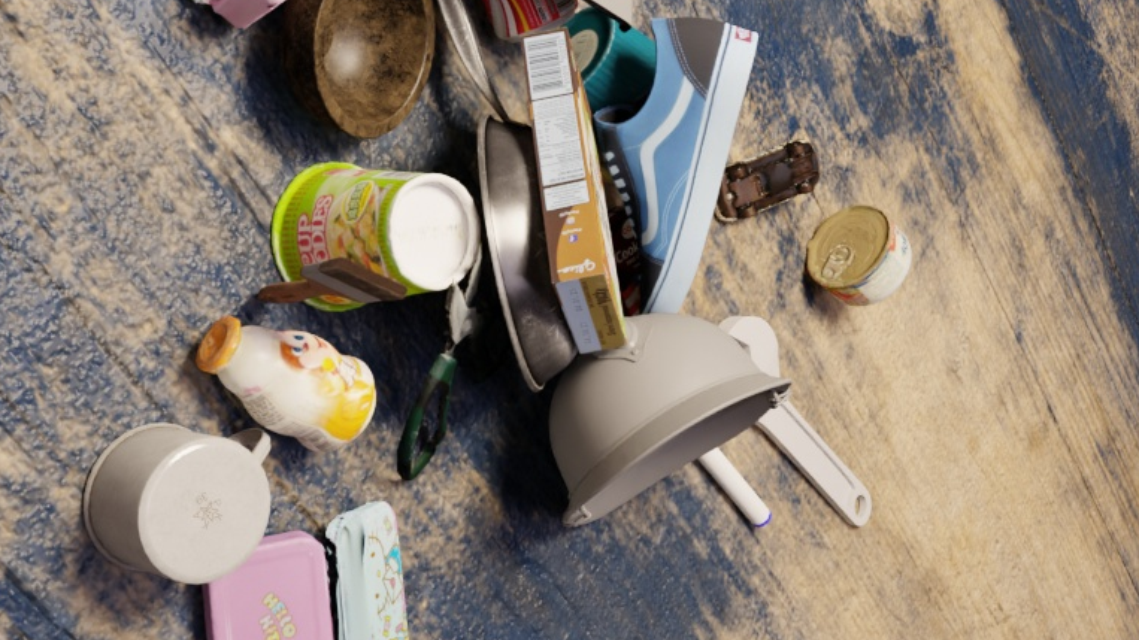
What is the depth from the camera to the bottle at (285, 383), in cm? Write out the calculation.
Edges: (202, 338), (369, 421)
Actual span parallel to the image plane ≈ 11.3 cm
Apparent span = √((369 − 202)² + (421 − 338)²) = 186 px
Focal length ≈ 1370 px
Depth = focal length × actual span / apparent span = 1370 × 11.3 / 186 = 83.2 cm
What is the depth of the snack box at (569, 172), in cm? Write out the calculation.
Edges: (546, 32), (595, 353)
Actual span parallel to the image plane ≈ 21.1 cm
Apparent span = √((595 − 546)² + (353 − 32)²) = 325 px
Depth = focal length × actual span / apparent span = 1370 × 21.1 / 325 = 88.9 cm
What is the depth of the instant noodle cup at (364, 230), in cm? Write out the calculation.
Edges: (272, 214), (480, 237)
Actual span parallel to the image plane ≈ 13.1 cm
Apparent span = √((480 − 272)² + (237 − 214)²) = 209 px
Depth = focal length × actual span / apparent span = 1370 × 13.1 / 209 = 85.9 cm
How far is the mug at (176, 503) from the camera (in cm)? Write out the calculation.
Edges: (81, 503), (271, 503)
Actual span parallel to the image plane ≈ 10.8 cm
Apparent span = 271 − 81 = 190 px
Depth = focal length × actual span / apparent span = 1370 × 10.8 / 190 = 77.9 cm
